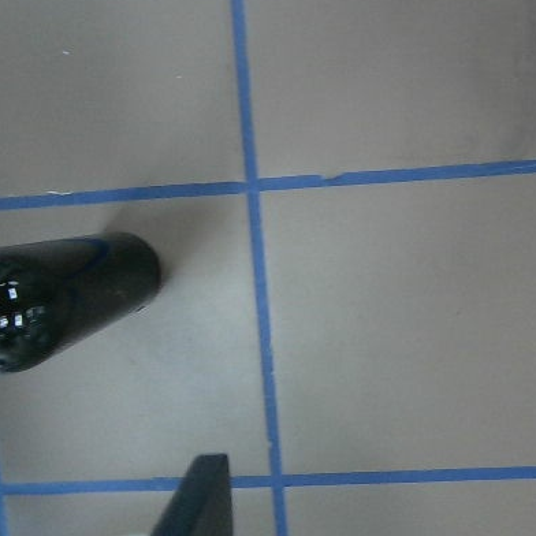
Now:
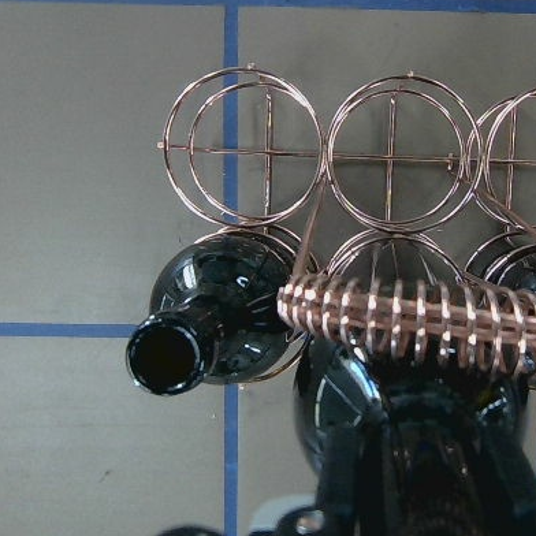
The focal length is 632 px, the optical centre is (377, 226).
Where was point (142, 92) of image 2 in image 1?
out of view
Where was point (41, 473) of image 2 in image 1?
[391, 320]
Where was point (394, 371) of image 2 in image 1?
moved
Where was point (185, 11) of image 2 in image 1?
out of view
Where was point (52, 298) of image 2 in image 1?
[397, 145]
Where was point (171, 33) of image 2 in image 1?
out of view
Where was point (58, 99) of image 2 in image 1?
out of view
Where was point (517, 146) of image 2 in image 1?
out of view
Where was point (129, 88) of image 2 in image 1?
out of view
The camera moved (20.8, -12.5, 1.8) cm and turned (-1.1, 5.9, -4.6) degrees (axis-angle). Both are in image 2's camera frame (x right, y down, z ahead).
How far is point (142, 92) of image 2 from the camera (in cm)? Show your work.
Same point in image 1: out of view, so can't triangulate
Depth by eye ≈ 44.7 cm
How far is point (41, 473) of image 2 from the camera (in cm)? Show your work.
Same point in image 1: (391, 320)
Lens distortion: small
Without the rotation = (391, 320) rotated by (1.1, -5.9, 4.6) degrees = (319, 306)
Parallax in x = 319 − 41 = 278 px
Pixels from centre = 319 − 377 = -58 px
Depth = (focal length × move right − pixels from centre × move ahead) / parallax = (632 × 20.8 − (-58) × 1.8) / 278 = (13145.6 − (-104.4)) / 278 = 13250 / 278 = 47.7 cm
